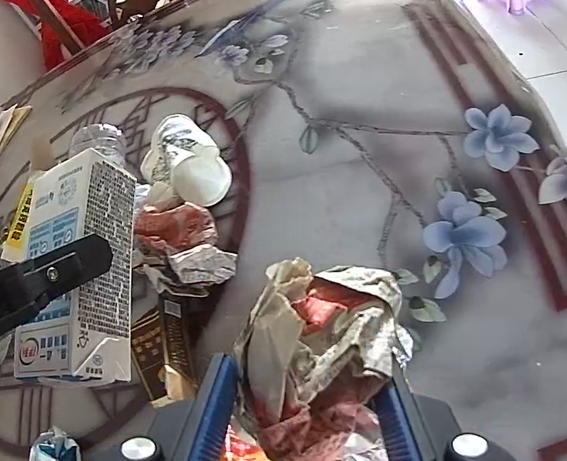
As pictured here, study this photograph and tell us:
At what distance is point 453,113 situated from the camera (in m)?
0.318

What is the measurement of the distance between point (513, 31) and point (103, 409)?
173.8 cm

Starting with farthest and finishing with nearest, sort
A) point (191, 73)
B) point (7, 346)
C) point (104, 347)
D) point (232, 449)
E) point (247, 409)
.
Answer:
point (191, 73), point (7, 346), point (232, 449), point (104, 347), point (247, 409)

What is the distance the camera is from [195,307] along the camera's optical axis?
31.0 centimetres

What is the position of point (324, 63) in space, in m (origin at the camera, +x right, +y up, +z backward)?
(0.039, 0.163, -0.405)

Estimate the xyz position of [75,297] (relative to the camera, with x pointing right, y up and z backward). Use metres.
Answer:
(-0.090, -0.028, -0.172)

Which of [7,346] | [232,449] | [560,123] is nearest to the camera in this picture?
[232,449]

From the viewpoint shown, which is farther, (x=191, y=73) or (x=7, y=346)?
(x=191, y=73)

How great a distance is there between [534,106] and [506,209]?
10.6 cm

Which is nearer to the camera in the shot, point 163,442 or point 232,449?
point 163,442

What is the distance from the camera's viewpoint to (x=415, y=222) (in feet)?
0.924

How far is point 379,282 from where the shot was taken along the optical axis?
12.3cm

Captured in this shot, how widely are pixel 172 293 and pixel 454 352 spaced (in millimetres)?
201

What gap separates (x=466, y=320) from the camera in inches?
9.24

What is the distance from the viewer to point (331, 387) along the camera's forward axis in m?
0.104

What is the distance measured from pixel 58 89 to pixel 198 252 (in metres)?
0.552

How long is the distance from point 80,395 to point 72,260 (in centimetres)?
20.2

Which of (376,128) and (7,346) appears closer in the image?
(376,128)

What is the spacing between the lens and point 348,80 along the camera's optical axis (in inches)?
14.92

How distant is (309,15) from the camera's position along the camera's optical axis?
46.7cm

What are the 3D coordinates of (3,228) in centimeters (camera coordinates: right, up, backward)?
(-36.2, 0.8, -48.5)

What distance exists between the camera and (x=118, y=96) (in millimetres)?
528

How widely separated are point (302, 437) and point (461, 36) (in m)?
0.388
